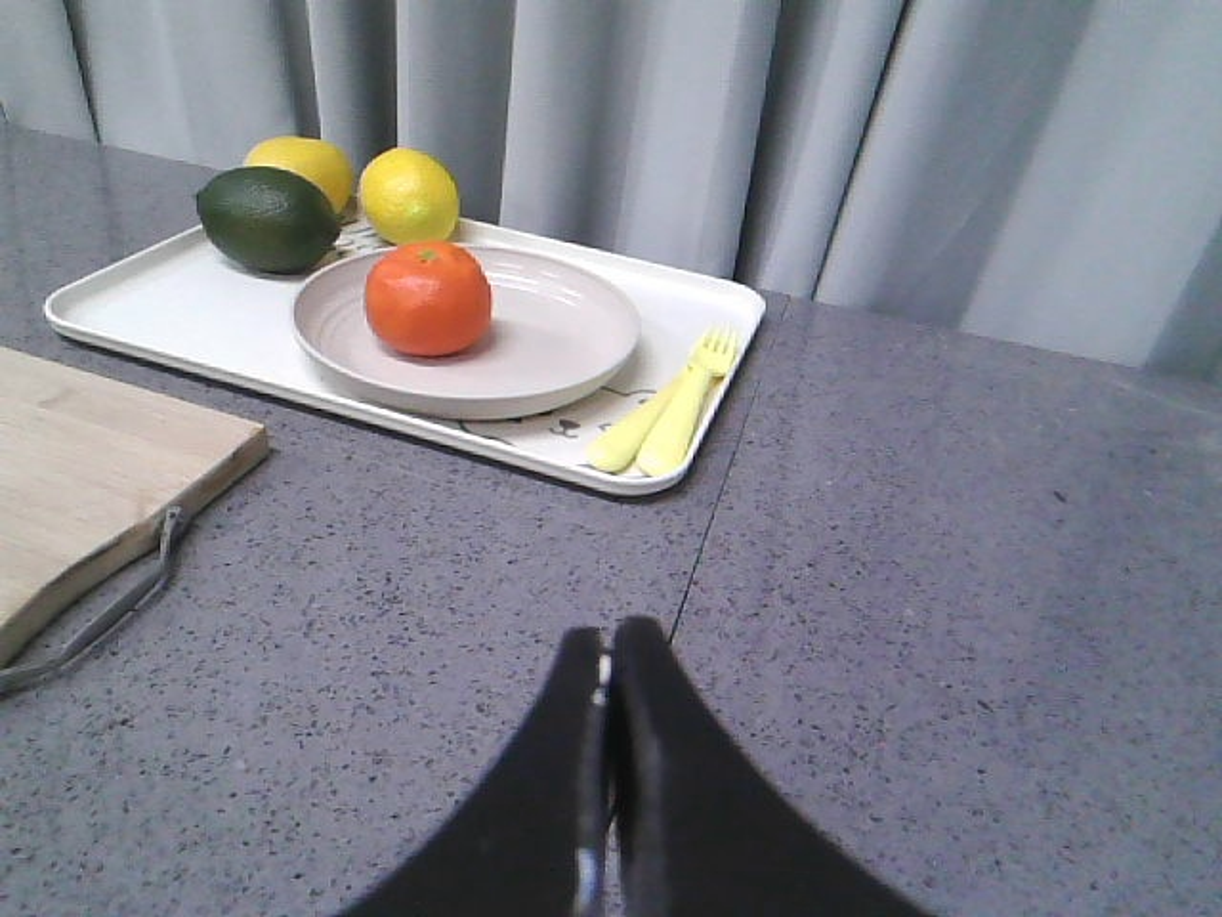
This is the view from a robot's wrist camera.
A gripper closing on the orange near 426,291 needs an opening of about 6.8 centimetres.
